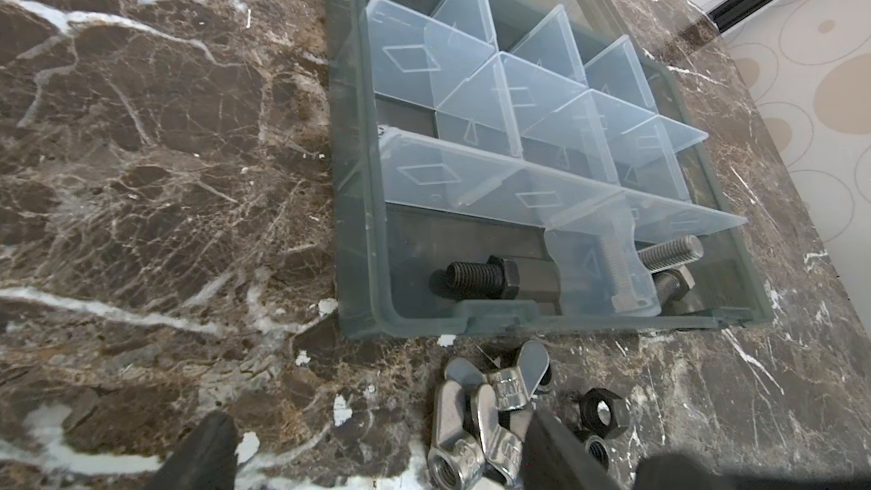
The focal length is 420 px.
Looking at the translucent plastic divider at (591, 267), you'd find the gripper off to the left in this shot.
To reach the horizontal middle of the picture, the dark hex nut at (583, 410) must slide left.
